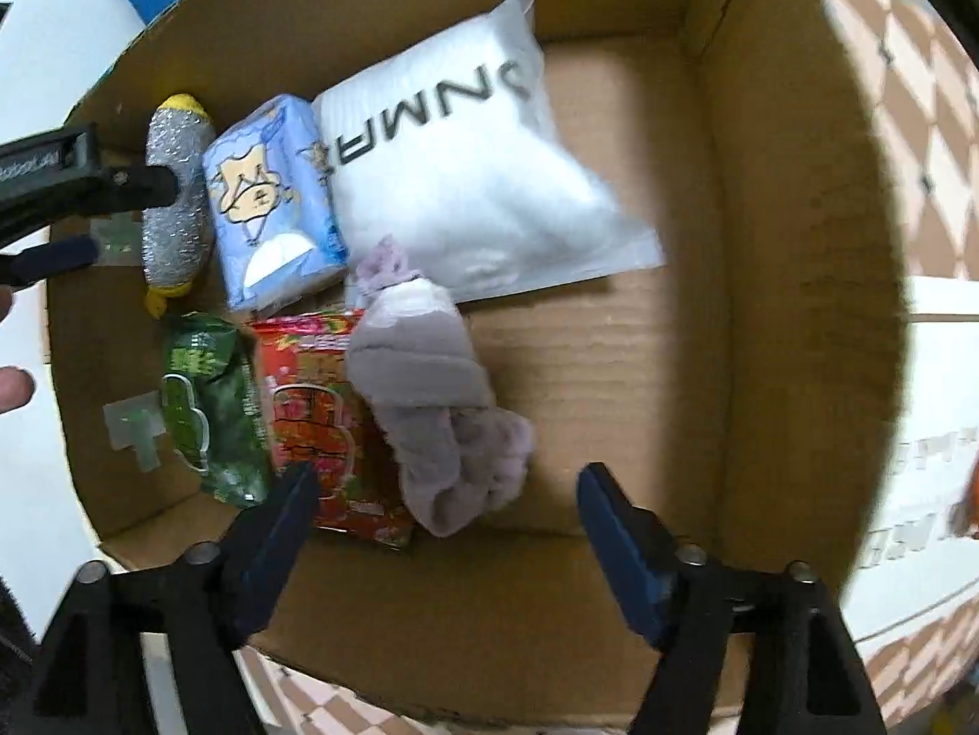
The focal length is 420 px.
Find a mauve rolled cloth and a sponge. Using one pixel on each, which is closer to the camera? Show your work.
Mauve rolled cloth: pixel (436, 412), depth ≈ 13.5 cm
Sponge: pixel (177, 234), depth ≈ 20.0 cm
Depths: 13.5 < 20.0
Closer: mauve rolled cloth
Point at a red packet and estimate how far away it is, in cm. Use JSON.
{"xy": [319, 419], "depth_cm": 18.2}
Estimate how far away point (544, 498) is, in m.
0.188
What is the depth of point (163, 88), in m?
0.148
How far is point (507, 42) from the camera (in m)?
0.111
